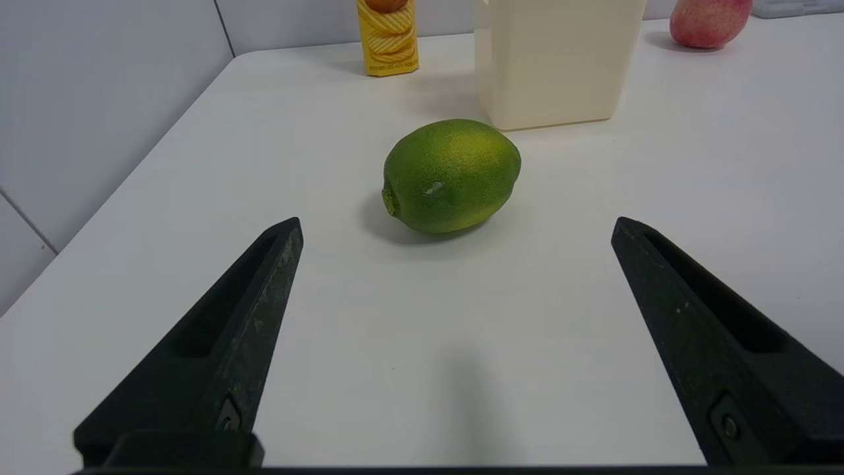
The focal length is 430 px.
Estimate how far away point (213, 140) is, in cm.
40.5
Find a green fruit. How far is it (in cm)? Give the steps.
Pixel: (452, 165)
Endpoints: (384, 176), (517, 176)
Size in pixels = 517 − 384 = 133 px
Real size ≈ 8.2 cm
Distance from the camera = focal length × real size ÷ size in pixels = 430 × 8.2 ÷ 133 = 26.5 cm
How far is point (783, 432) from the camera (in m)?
0.064
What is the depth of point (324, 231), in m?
0.295
